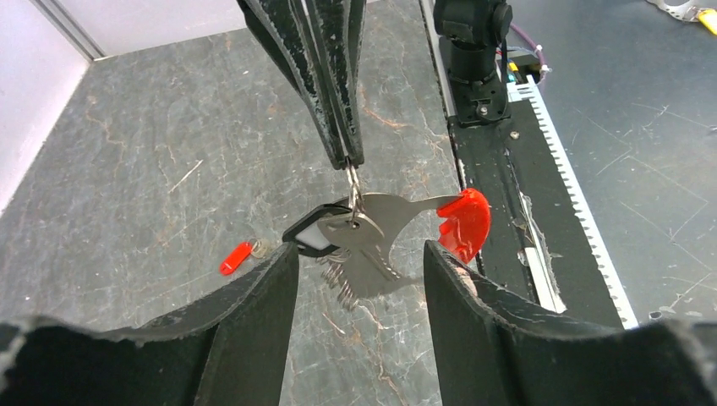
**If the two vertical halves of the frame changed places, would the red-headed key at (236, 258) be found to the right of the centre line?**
yes

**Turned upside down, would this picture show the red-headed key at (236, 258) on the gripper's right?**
yes

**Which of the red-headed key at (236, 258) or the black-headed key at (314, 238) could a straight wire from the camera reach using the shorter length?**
the black-headed key

